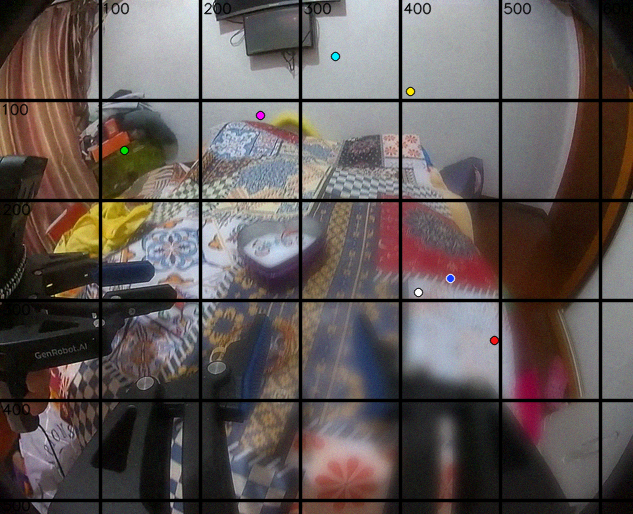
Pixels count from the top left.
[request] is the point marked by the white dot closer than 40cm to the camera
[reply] Yes
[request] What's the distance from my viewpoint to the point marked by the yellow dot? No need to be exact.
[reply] 107cm
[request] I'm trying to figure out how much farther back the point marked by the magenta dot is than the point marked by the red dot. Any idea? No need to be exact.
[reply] 116cm
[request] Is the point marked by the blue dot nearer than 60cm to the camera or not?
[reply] Yes
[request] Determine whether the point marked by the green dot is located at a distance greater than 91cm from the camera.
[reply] Yes
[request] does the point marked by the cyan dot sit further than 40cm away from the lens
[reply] Yes
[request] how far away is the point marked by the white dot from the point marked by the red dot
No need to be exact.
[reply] 9cm
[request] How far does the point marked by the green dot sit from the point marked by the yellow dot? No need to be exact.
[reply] 183cm
